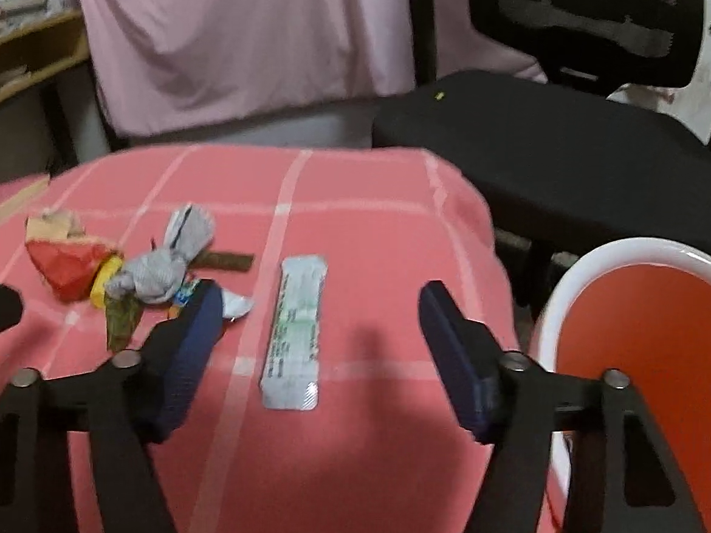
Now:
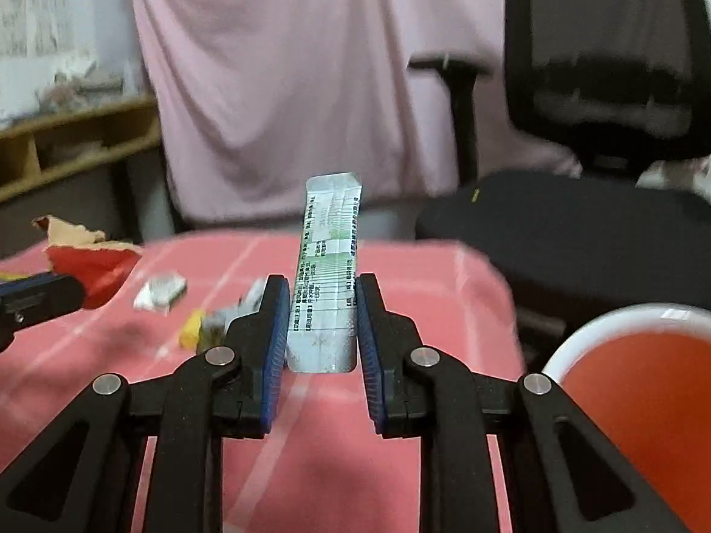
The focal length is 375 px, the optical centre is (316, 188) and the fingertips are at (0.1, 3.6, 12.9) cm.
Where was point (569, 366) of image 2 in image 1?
[567, 300]
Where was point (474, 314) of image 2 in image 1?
[461, 239]
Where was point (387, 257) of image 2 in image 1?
[347, 169]
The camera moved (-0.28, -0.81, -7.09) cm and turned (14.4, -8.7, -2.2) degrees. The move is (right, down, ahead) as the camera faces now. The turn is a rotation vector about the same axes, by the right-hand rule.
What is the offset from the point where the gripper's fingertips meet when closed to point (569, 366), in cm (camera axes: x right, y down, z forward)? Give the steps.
Same point in image 1: (567, 300)
Lens distortion: too large to triangulate
Depth by eye ≈ 22.1 cm
Right of the camera ≈ 20.0 cm
Down from the camera ≈ 14.1 cm
From the fingertips = (right, down, depth) - fingertips = (20.0, 14.1, 22.1) - (0.1, 3.6, 12.9) = (19.9, 10.5, 9.2) cm
Would the fingertips close on that exact spot? no
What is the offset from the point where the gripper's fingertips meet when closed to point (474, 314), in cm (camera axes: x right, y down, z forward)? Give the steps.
Same point in image 1: (461, 239)
Lens distortion: too large to triangulate
Depth by eye ≈ 24.7 cm
Right of the camera ≈ 11.7 cm
Down from the camera ≈ 9.3 cm
From the fingertips = (right, down, depth) - fingertips = (11.7, 9.3, 24.7) - (0.1, 3.6, 12.9) = (11.6, 5.7, 11.8) cm
Would the fingertips close on that exact spot? no
